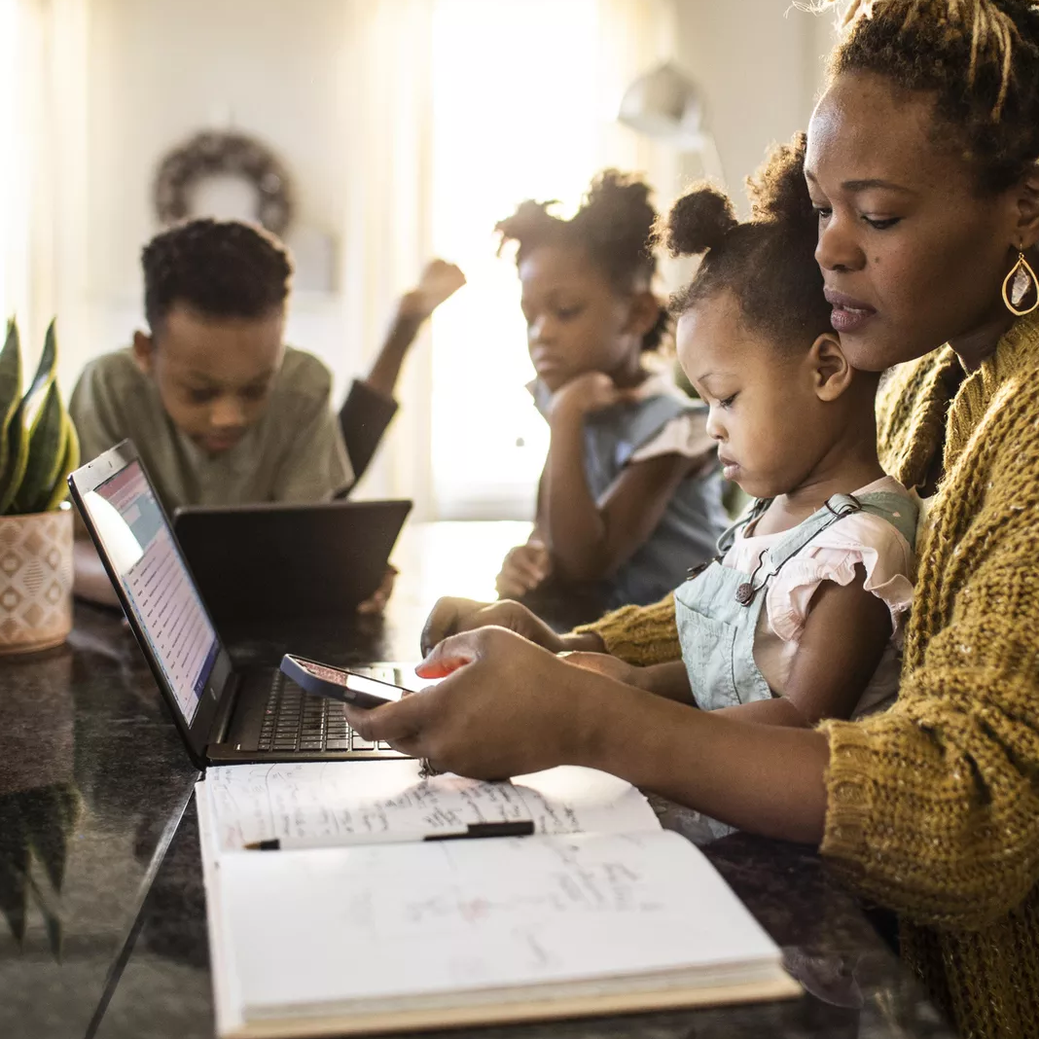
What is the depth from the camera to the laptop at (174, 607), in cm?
121.6
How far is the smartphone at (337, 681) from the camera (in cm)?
97.7
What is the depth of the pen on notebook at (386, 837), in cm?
88.3
